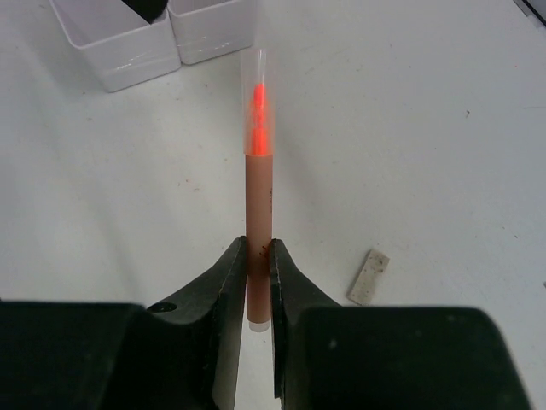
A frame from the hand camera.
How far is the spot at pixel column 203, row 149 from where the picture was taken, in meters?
The spot at pixel column 203, row 149 sits 0.360m from the camera.
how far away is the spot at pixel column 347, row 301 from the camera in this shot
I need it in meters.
Seen from the camera, the spot at pixel column 347, row 301 lies at a depth of 0.325m.
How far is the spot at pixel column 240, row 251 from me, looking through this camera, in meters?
From the viewpoint of this photo, the spot at pixel column 240, row 251 is 0.126m away.
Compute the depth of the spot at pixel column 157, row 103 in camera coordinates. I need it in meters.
The picture puts the spot at pixel column 157, row 103 at a depth of 0.372m.
